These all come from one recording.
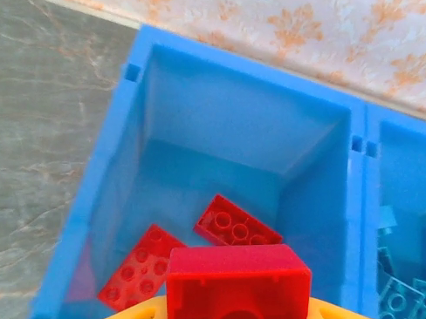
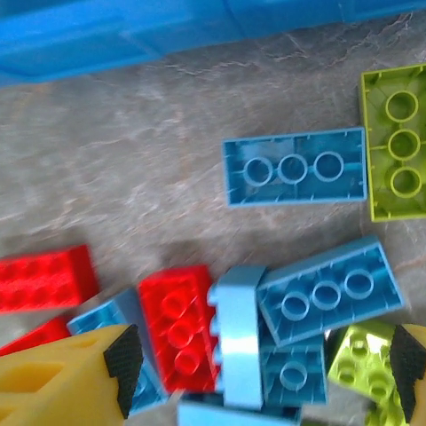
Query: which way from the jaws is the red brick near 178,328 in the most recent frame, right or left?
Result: left
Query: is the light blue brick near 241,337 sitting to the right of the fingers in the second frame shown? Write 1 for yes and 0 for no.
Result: 0
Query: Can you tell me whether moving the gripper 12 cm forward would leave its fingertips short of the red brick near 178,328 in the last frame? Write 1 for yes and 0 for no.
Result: 0
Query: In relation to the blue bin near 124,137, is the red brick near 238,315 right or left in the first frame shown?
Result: right
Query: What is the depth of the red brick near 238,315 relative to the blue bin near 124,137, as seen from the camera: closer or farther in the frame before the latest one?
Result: closer
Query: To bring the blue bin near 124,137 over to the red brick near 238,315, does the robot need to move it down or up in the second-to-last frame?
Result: down
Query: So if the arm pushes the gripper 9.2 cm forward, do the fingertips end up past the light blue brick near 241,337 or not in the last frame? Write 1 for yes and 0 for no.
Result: 1
